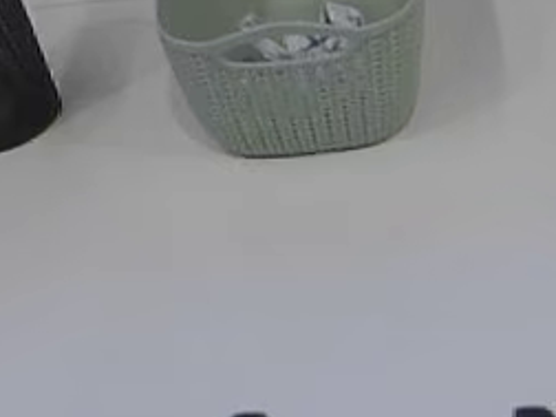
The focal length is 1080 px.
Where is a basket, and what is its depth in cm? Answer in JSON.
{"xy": [294, 3], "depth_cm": 76.9}
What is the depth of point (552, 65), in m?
0.683
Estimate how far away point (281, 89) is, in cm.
59.6
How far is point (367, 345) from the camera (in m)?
0.529
